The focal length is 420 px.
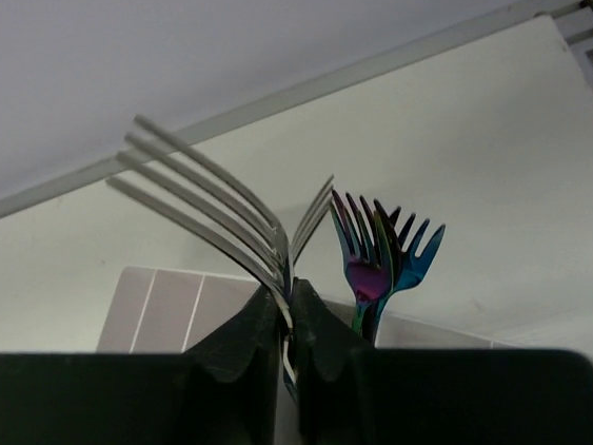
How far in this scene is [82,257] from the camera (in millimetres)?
402

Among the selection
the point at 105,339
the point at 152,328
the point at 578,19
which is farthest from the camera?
the point at 578,19

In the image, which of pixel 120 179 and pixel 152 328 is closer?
pixel 152 328

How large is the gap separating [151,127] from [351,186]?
216 mm

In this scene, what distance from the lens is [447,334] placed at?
19.7 centimetres

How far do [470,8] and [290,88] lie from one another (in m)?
0.170

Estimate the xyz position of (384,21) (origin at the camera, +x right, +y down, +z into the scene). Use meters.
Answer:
(0.075, -0.171, 0.356)

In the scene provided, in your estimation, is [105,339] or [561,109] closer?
[105,339]

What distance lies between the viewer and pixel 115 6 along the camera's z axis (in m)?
0.294

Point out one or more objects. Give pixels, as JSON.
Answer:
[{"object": "silver fork", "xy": [281, 277]}]

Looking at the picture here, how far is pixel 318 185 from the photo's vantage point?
350mm

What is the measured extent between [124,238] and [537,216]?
349 millimetres

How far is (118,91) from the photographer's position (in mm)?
368

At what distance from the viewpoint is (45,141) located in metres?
0.409

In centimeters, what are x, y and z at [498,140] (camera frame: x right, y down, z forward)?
(15.3, -6.2, 31.7)

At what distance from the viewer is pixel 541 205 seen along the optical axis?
0.294 meters

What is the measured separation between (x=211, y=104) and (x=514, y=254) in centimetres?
29.6

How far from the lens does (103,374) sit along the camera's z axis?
0.107 feet
